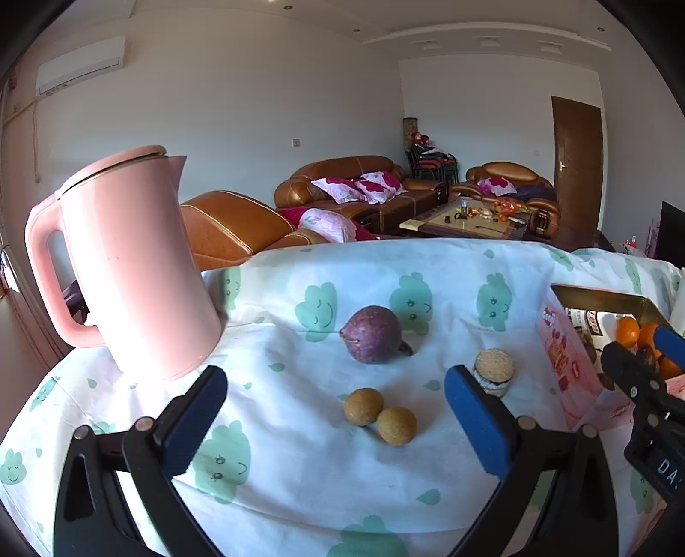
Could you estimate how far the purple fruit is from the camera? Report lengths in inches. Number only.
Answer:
7.7
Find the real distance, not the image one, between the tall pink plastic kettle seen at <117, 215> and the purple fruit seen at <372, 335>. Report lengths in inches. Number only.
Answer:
8.8
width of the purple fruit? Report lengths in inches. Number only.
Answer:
1.8
